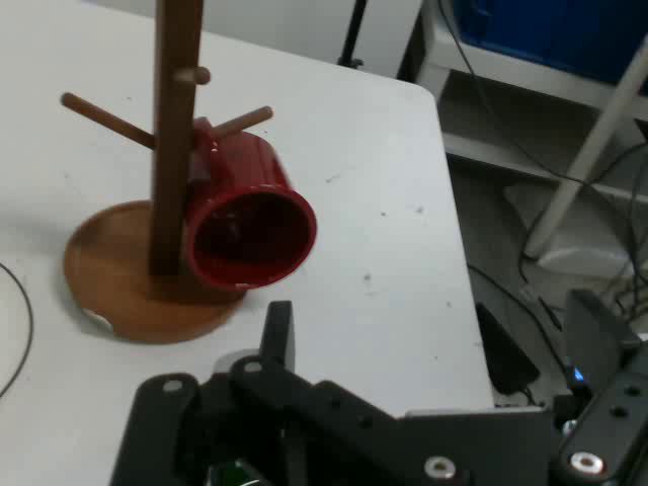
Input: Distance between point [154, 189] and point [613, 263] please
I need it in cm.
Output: 143.4 cm
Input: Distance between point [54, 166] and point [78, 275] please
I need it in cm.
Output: 15.9 cm
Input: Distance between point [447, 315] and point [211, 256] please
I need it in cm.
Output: 23.1 cm
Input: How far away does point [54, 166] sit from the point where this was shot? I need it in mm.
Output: 579 mm
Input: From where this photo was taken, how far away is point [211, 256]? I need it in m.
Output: 0.477 m
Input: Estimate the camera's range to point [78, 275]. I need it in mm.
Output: 470 mm
